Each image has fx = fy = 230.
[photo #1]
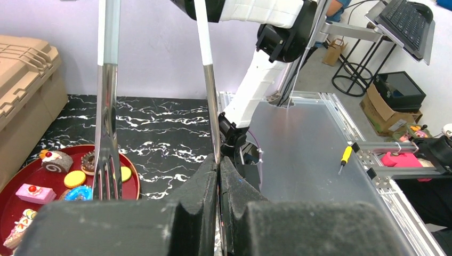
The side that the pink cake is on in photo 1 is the left.
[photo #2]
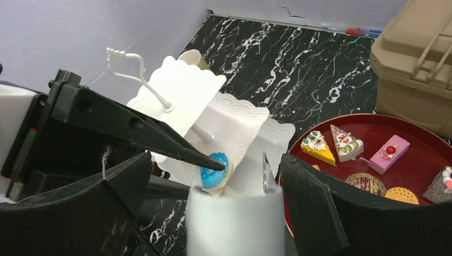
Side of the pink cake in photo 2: right.
